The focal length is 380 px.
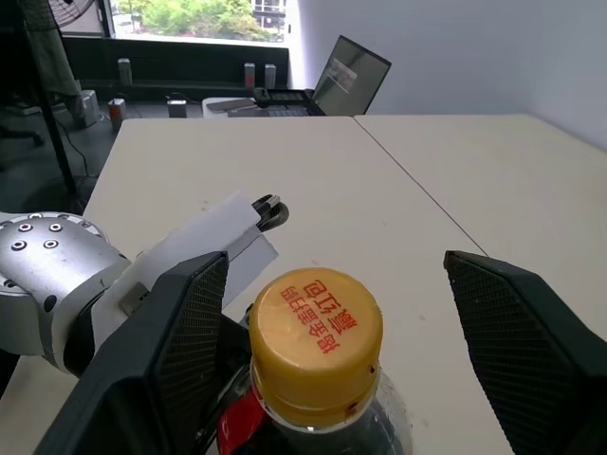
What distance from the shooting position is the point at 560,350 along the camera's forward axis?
0.06m

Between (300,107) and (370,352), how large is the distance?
1.06 metres

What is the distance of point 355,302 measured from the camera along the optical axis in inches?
3.13

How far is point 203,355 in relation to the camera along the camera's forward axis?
7.9cm

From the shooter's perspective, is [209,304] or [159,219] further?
[159,219]

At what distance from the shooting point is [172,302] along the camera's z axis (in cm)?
7.1

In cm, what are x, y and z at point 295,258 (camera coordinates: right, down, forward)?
(-0.3, 2.7, 33.6)

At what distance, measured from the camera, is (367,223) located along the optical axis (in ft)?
1.29

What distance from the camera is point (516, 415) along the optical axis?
0.07 meters

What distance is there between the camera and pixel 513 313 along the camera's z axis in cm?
7.3

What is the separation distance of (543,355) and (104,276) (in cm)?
17.3

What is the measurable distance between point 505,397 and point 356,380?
0.03m

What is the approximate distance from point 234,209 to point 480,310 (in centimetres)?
7.8

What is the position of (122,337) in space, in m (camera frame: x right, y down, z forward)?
(-0.030, 0.019, 0.063)

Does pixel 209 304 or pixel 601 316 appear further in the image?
pixel 601 316

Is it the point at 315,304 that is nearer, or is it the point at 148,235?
the point at 315,304

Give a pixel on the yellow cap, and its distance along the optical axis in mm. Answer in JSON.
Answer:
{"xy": [315, 335], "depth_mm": 75}

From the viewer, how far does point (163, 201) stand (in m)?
0.40
